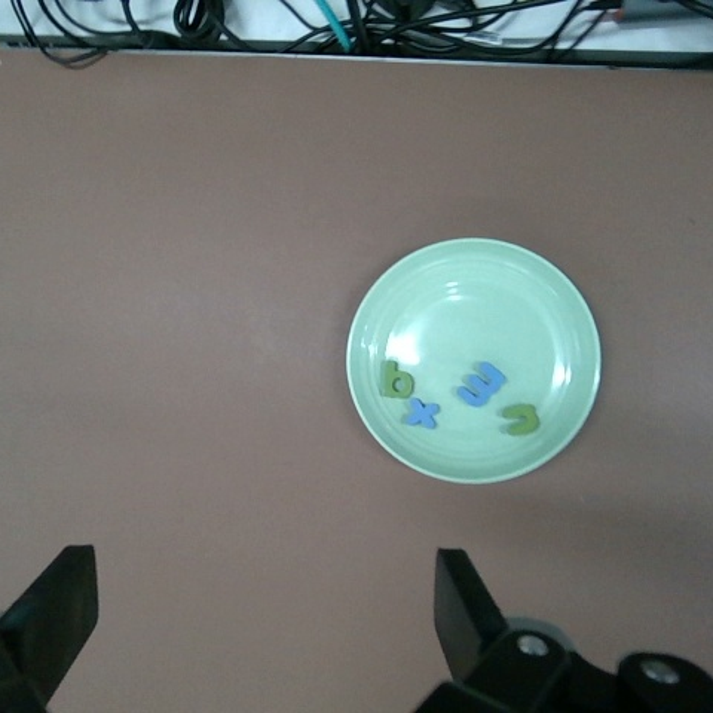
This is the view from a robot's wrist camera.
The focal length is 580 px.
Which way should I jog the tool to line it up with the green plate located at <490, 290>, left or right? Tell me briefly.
From what I can see, right.
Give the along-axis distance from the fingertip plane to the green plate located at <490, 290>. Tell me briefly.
Roughly 33.1 cm.
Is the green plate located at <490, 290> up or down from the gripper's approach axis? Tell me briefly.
Move up.
